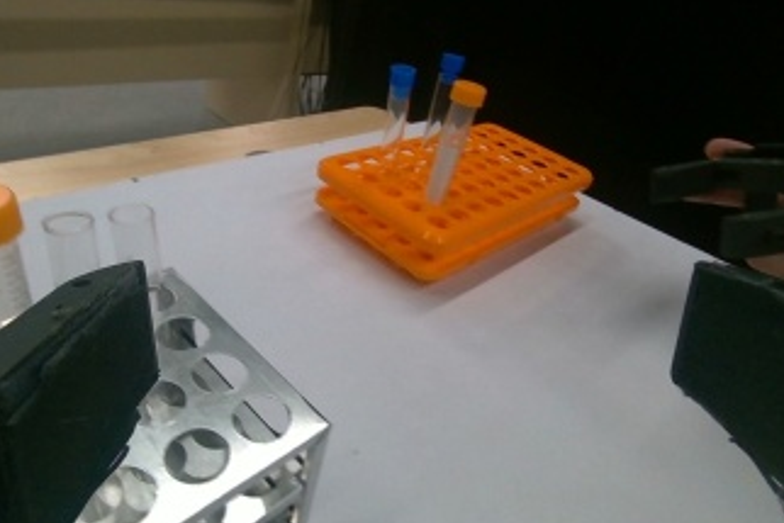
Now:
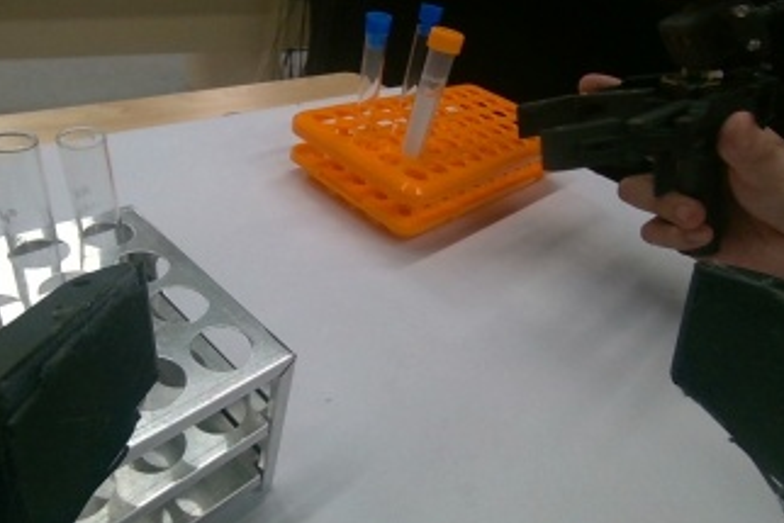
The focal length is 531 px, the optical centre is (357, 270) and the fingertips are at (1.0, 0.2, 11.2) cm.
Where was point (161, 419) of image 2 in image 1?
[207, 493]
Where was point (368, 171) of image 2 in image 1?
[392, 218]
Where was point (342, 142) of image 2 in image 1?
[366, 188]
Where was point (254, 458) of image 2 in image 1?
[287, 515]
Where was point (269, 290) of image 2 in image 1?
[296, 338]
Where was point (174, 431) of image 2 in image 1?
[217, 504]
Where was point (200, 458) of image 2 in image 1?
out of view
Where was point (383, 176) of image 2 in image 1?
[406, 223]
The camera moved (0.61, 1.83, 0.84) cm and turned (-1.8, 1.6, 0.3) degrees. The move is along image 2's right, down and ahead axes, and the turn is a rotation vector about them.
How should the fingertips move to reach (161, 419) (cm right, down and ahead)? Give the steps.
Same point in image 1: (207, 493)
Lens distortion: small
Corrected for the turn = (207, 493) rotated by (1.8, -1.6, -0.3) degrees = (194, 476)
Disparity in y = 476 − 419 = 57 px
Pixels from centre = 476 − 270 = 206 px
Depth = (focal length × move down − pixels from centre × move ahead) / disparity = (531 × 1.83 − 206 × 0.84) / 57 = (971.73 − 173.04) / 57 = 798.69 / 57 = 14.0 cm
Right of the camera = (x − centre x) × depth / focal length = (161 − 357) × 14.0 / 531 = -5.2 cm
Down from the camera = (y − centre y) × depth / focal length = (419 − 270) × 14.0 / 531 = 3.9 cm
From the fingertips = (right, down, depth) − fingertips = (-5.2, 3.9, 14.0) − (1.0, 0.2, 11.2) = (-6.2, 3.7, 2.8) cm
Between the fingers? no
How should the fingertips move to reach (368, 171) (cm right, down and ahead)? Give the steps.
Same point in image 1: (392, 218)
Lens distortion: small
Corrected for the turn = (392, 218) rotated by (1.8, -1.6, -0.3) degrees = (377, 201)
Disparity in y = 201 − 171 = 30 px
Pixels from centre = 201 − 270 = -69 px
Depth = (focal length × move down − pixels from centre × move ahead) / disparity = (531 × 1.83 − (-69) × 0.84) / 30 = (971.73 − (-57.96)) / 30 = 1029.69 / 30 = 34.3 cm
Right of the camera = (x − centre x) × depth / focal length = (368 − 357) × 34.3 / 531 = 0.7 cm
Down from the camera = (y − centre y) × depth / focal length = (171 − 270) × 34.3 / 531 = -6.4 cm
From the fingertips = (right, down, depth) − fingertips = (0.7, -6.4, 34.3) − (1.0, 0.2, 11.2) = (-0.3, -6.6, 23.1) cm
Between the fingers? no
